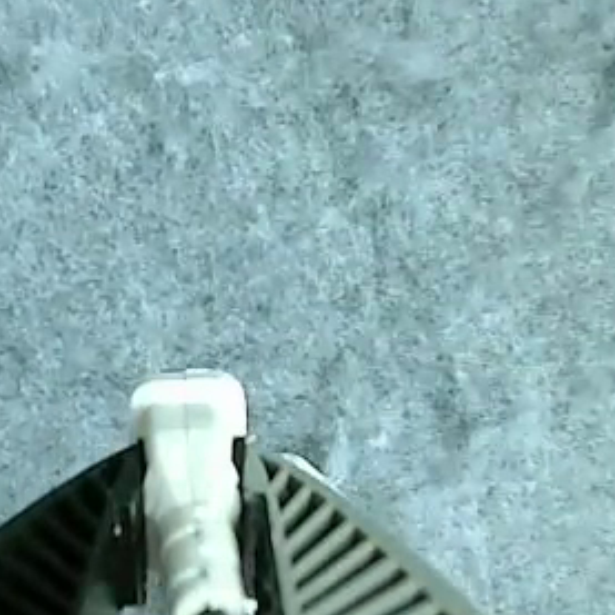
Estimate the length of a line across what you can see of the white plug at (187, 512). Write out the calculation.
Actual size ≈ 1.2 cm
Opposite edges: (148, 517), (241, 507)
Size in pixels = sqrt((241 - 148)^2 + (517 - 507)^2) = 94 px
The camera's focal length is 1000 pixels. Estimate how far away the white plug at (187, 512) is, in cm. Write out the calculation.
Depth = focal length * actual size / size in pixels = 1000 * 1.2 / 94 = 12.8 cm
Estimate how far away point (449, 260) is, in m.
0.192
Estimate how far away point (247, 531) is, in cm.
12.3
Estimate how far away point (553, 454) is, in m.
0.216
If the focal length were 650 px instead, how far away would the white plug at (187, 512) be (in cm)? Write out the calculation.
Depth = focal length * actual size / size in pixels = 650 * 1.2 / 94 = 8.3 cm
